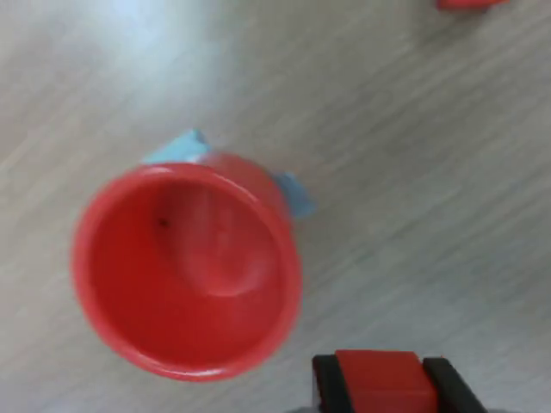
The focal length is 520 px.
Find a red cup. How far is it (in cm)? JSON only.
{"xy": [186, 264], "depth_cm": 28.7}
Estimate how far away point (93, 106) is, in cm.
27.4
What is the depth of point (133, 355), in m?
0.227
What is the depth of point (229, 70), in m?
0.261
